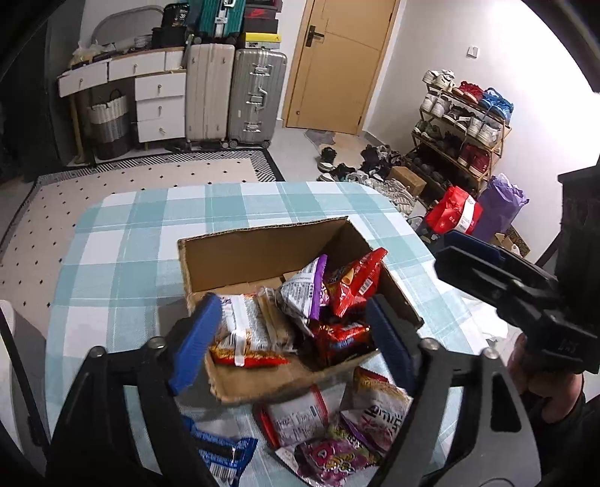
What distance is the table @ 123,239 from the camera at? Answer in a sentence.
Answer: The camera is 30.4 cm from the table @ 123,239.
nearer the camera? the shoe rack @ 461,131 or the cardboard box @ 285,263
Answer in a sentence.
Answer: The cardboard box is nearer the lens.
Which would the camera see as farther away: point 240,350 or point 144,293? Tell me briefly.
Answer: Probably point 144,293.
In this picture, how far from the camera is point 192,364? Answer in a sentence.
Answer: That's 7.2 cm.
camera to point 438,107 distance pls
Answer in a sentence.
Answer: I'd estimate 118.2 cm.
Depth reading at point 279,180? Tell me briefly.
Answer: About 134.7 cm.
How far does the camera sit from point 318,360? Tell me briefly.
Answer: Estimated at 22.6 cm.
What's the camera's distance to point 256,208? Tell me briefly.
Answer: Approximately 41.8 cm.
